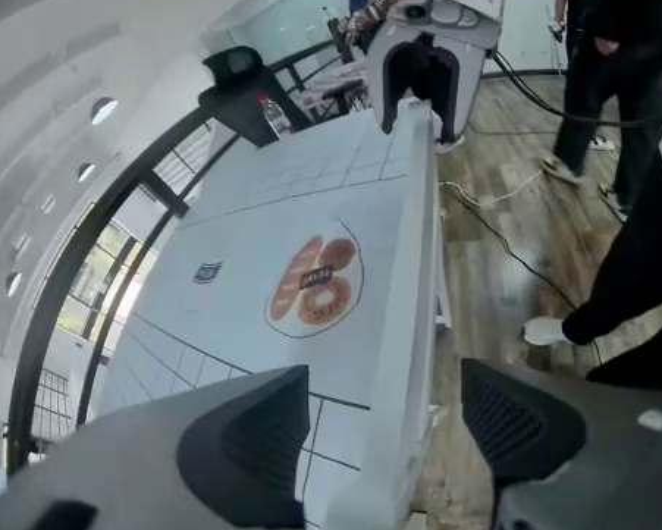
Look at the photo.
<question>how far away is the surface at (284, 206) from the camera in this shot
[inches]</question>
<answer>about 16.7 inches</answer>
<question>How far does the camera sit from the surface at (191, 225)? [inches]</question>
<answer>about 25.9 inches</answer>
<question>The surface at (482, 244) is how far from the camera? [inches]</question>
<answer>about 36.4 inches</answer>
